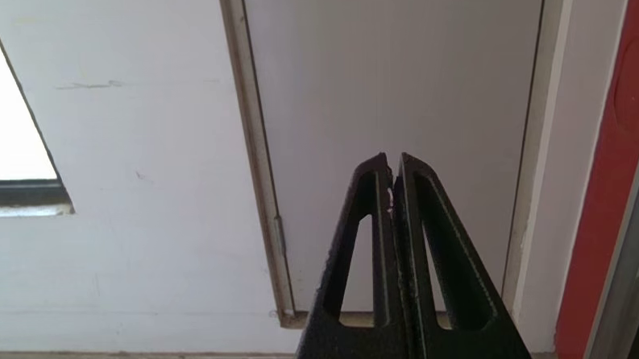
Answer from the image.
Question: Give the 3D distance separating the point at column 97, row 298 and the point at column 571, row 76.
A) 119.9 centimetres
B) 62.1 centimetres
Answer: A

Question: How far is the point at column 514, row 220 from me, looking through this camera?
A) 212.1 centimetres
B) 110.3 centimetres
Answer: B

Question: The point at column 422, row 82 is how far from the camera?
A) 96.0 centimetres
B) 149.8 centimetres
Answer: A

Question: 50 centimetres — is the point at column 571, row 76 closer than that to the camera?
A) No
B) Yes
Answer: A

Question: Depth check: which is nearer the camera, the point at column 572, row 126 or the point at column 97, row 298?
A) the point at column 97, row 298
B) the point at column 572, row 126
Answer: B

